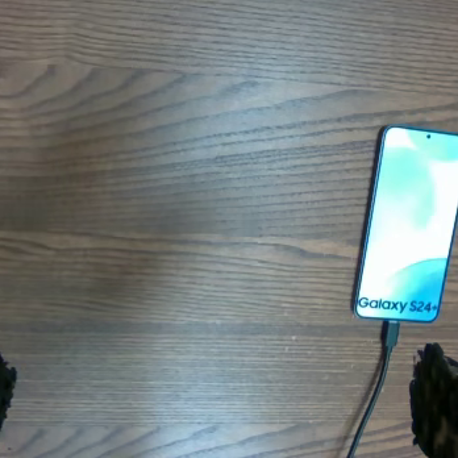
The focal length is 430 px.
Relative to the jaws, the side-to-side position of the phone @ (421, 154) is 16.2 cm right.
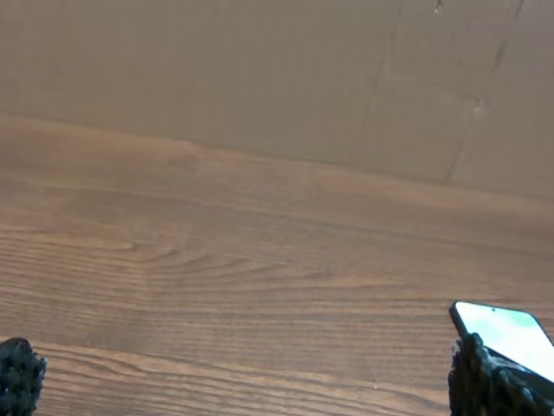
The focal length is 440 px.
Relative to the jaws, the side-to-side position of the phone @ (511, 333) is 21.8 cm right.
